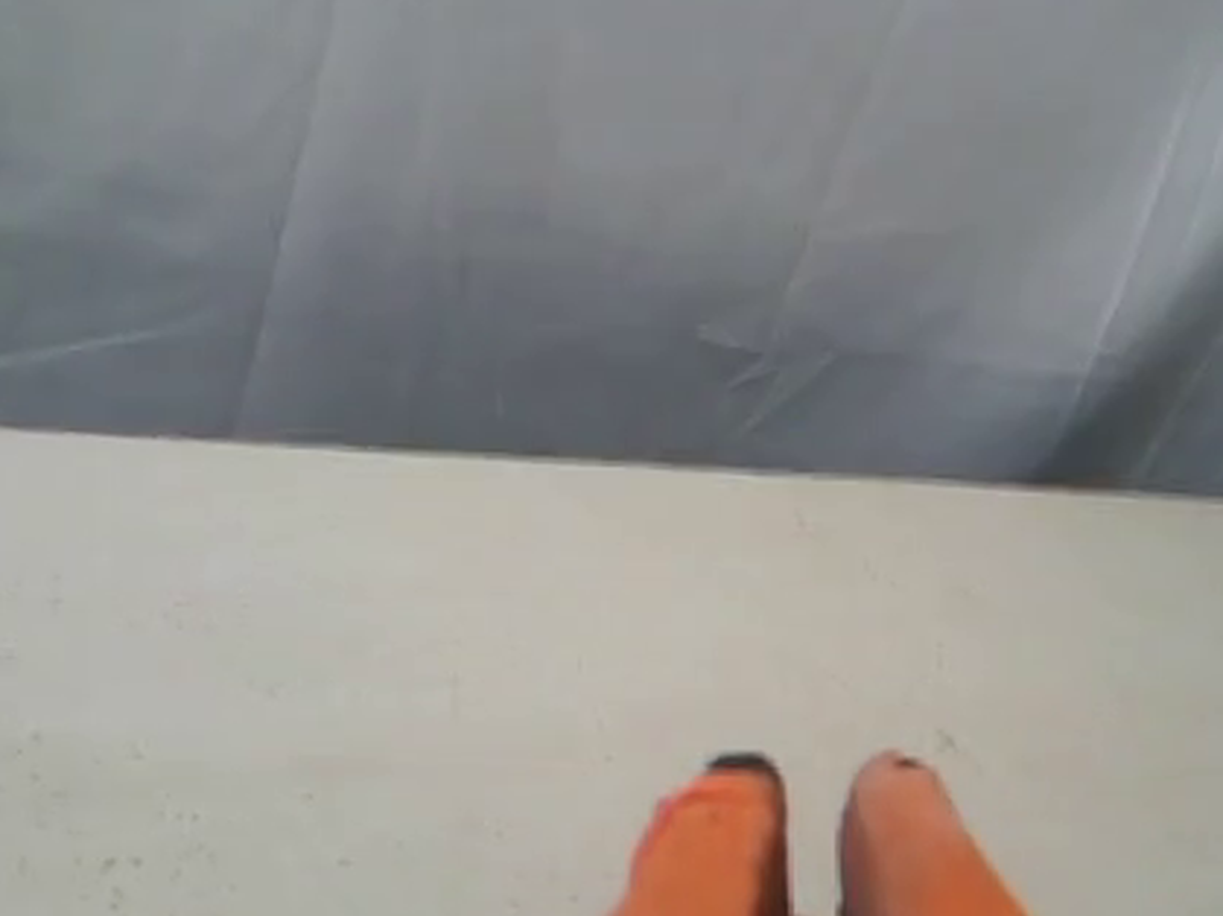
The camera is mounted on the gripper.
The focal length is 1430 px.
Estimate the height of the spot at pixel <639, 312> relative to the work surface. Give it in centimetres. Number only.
1.9
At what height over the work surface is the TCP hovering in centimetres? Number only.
18.0
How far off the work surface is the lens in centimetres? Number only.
25.5
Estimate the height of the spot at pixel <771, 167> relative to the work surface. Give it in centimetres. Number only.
10.1
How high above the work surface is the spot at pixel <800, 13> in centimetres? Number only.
16.9
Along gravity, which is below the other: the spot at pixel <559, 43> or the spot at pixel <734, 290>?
spot at pixel <734, 290>
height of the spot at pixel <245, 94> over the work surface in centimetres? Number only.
8.2
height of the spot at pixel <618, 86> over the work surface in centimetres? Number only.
11.9
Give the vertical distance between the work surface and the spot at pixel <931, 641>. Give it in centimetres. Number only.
0.0
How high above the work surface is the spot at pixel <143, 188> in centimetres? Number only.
3.8
